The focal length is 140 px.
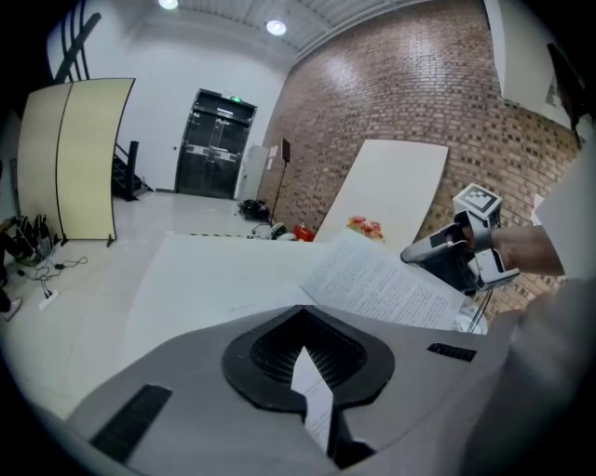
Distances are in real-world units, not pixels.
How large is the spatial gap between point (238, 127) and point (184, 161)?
1.987 metres

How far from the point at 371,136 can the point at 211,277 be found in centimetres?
193.7

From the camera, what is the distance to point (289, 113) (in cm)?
290.7

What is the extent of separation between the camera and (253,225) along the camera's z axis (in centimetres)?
287.9

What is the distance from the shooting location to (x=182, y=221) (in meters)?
2.002

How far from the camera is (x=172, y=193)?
3.302 metres

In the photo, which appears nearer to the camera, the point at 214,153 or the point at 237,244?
the point at 237,244

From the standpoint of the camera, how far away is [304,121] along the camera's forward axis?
239.3 cm

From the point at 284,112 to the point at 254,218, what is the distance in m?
3.088

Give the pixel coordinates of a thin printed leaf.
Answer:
(313, 390)

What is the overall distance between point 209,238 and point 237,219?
2765 millimetres

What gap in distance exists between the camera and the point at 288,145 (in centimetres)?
235.5

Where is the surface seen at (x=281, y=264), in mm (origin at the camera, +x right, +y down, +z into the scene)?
(-55, 80, 393)

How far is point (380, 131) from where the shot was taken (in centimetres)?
124.1

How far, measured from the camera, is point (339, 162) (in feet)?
5.641

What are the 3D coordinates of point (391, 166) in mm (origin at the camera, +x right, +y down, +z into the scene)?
(829, -642, 1084)

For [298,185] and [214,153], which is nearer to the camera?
[298,185]

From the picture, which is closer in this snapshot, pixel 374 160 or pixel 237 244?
pixel 237 244
